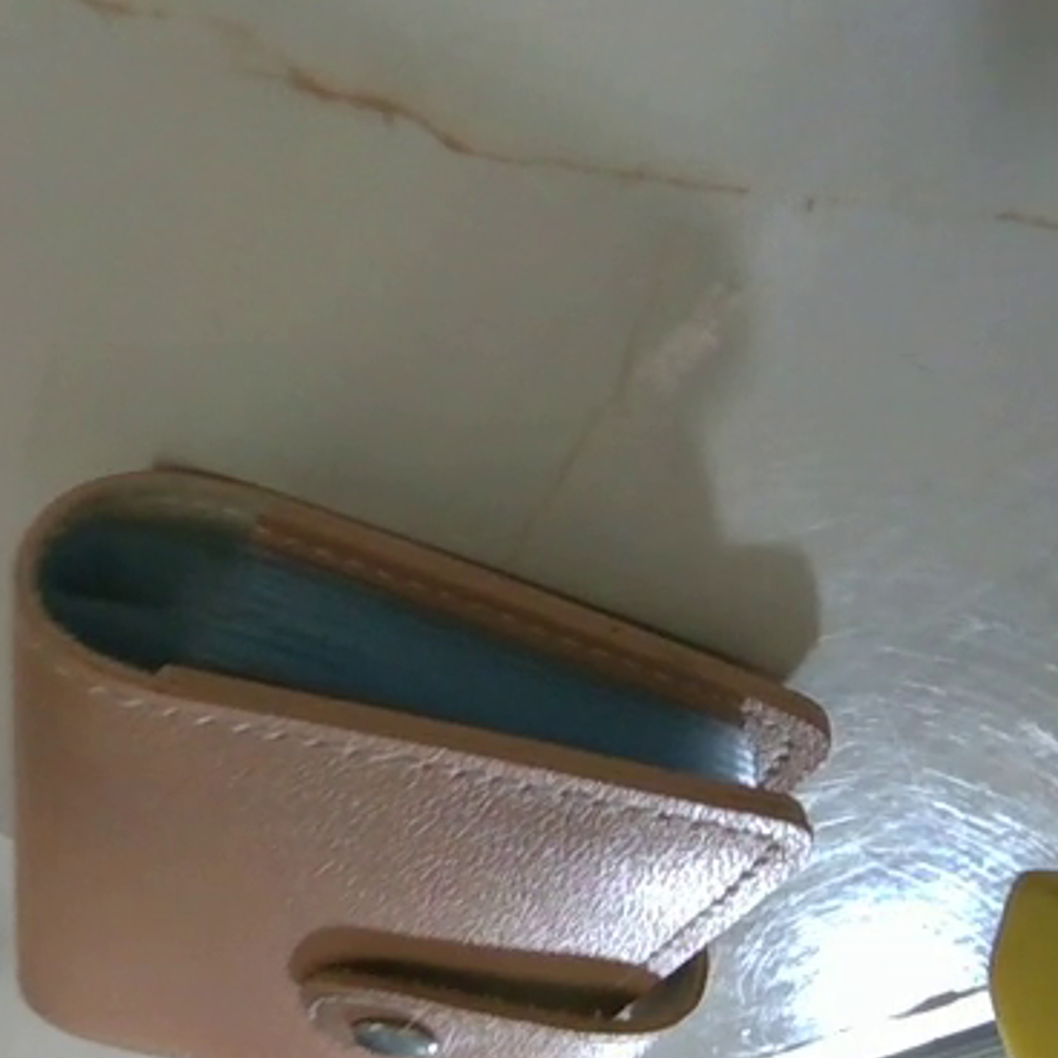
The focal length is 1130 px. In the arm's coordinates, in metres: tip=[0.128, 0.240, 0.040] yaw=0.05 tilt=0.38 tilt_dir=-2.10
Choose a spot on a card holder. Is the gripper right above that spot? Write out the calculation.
Card holder: pixel (392, 826)
Spot straight below the gripper: (463, 824)
Error right in the image ≈ -0.006 m
Error up in the image ≈ -0.002 m
Image right, in the arm's axes = (cos(yaw), sin(yaw)) = (cos(0.05), sin(0.05)) = (0.999, 0.050)
Image up, in the arm's axes = (-sin(yaw), cos(yaw)) = (-0.050, 0.999)
Move = error right × image right + error up × image up = -0.006 × (0.999, 0.050) + (-0.002) × (-0.050, 0.999) = (-0.006, -0.002) m
Target = tip + move = (0.128, 0.240) + (-0.006, -0.002) = (0.122, 0.238) m
Distance to move = √((-0.006)² + (-0.002)²) = 0.006 m
Lined up (within 0.02 m)? 0.006 < 0.02, so yes
